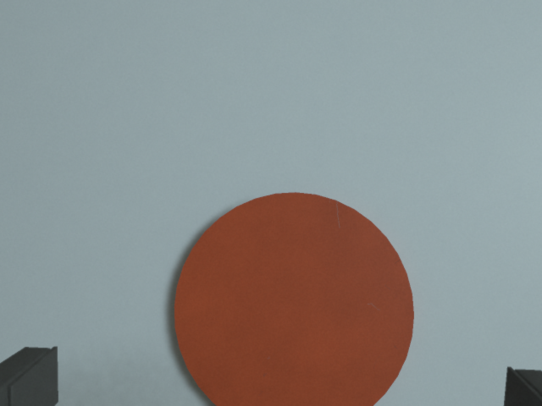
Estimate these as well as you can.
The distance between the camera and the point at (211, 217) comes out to 221 millimeters.
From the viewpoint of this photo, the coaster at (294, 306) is 212 millimeters away.
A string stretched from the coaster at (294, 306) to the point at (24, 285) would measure 121 millimeters.
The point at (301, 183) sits 221 millimeters from the camera.
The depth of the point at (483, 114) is 219 millimeters.
